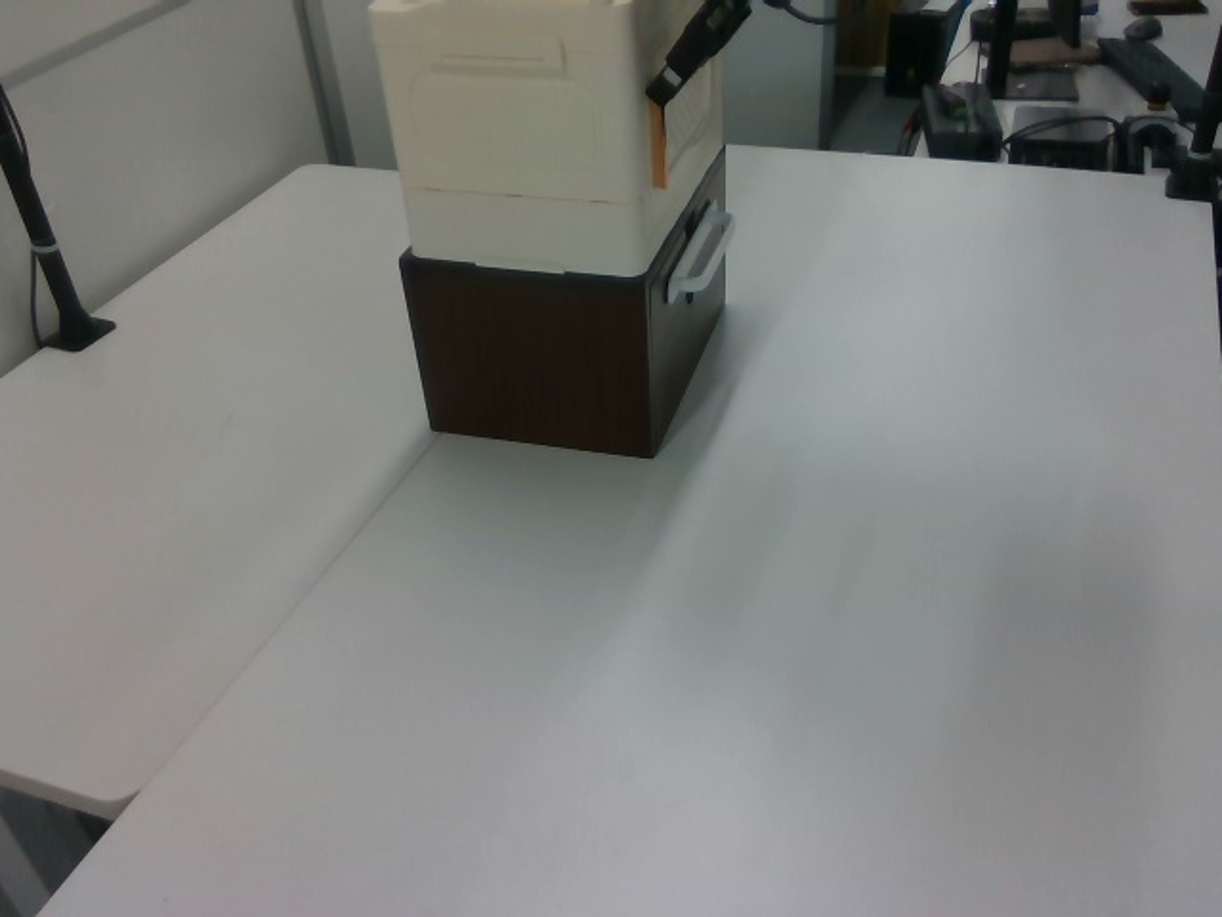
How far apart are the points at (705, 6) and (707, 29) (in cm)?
4.6
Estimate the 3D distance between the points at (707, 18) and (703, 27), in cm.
0.8
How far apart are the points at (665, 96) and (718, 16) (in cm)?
9.7
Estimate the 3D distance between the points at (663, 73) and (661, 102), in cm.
2.7
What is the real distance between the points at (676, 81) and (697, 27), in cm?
6.8
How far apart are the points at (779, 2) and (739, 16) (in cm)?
3.6
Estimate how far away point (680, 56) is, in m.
0.986
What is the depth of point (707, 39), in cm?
95.4
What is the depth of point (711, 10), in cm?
96.6
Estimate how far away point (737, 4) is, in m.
0.956
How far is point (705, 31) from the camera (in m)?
0.951
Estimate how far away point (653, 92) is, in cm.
102.5
